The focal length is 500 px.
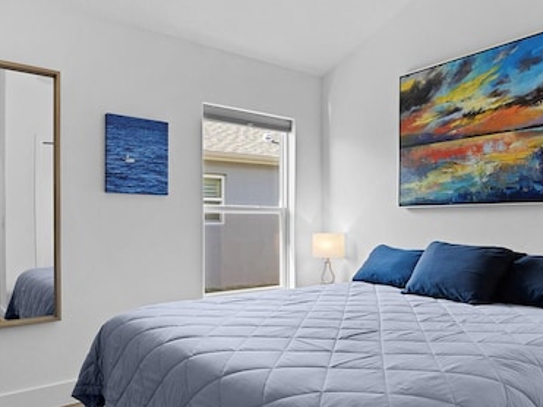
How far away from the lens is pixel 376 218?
406 centimetres

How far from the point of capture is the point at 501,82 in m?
3.10

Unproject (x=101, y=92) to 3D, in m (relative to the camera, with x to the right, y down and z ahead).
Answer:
(-1.11, -0.73, 3.46)

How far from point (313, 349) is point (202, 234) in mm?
2210

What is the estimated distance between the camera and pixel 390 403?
125 cm

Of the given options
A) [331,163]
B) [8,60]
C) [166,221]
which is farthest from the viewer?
[331,163]

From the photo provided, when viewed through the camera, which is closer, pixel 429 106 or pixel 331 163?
pixel 429 106

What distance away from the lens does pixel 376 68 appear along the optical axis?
4.09 m

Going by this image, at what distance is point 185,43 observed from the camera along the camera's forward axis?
3.82 m

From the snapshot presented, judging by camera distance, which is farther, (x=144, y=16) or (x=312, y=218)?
(x=312, y=218)

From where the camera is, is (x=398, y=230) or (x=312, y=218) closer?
(x=398, y=230)

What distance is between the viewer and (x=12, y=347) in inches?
122

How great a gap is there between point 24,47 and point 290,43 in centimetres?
190

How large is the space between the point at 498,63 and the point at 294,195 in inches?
79.5

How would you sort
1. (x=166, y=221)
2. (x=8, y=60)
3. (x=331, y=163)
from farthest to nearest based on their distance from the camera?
1. (x=331, y=163)
2. (x=166, y=221)
3. (x=8, y=60)

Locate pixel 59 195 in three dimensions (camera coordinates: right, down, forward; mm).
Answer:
(-1313, -45, 3249)

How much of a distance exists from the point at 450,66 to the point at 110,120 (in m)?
2.36

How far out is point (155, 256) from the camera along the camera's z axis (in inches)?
144

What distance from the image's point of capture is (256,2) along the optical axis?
3554 millimetres

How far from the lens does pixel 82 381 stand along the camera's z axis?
255cm

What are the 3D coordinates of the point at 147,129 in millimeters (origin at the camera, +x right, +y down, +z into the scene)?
(-857, -512, 3601)

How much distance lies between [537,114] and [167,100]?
8.24 feet

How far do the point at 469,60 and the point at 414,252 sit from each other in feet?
4.49
